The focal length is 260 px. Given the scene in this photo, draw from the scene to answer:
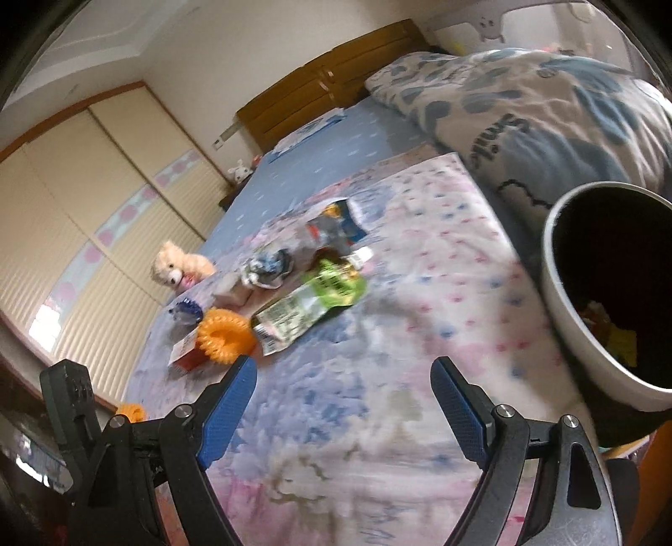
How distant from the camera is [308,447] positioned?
0.552 feet

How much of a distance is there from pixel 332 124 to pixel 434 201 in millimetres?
1657

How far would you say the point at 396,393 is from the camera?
16.5 centimetres

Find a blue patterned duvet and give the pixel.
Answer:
(546, 109)

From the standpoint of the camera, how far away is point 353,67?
1.532 metres

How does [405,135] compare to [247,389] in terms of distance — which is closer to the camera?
[247,389]

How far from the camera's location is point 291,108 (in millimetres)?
1817

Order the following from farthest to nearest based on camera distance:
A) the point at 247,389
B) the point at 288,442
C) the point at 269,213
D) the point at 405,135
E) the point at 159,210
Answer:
the point at 159,210 > the point at 269,213 > the point at 405,135 > the point at 288,442 > the point at 247,389

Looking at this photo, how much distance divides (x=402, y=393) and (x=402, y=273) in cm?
11.3

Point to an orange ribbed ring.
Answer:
(224, 336)

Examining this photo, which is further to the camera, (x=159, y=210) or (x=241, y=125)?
(x=241, y=125)

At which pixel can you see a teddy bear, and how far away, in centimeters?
(176, 262), 61.2 centimeters

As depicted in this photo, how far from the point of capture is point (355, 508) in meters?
0.120

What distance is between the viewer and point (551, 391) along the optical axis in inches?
4.06

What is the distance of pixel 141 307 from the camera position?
1.292m

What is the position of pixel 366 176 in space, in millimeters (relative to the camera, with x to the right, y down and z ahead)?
(66, -290, 625)

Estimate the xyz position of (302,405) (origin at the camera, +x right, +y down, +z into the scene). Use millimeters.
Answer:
(-33, 98, 199)

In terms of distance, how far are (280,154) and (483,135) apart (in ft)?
5.483

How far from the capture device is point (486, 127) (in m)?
0.322

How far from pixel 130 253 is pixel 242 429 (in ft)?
5.748

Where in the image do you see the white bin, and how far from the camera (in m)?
(558, 311), 0.117 m
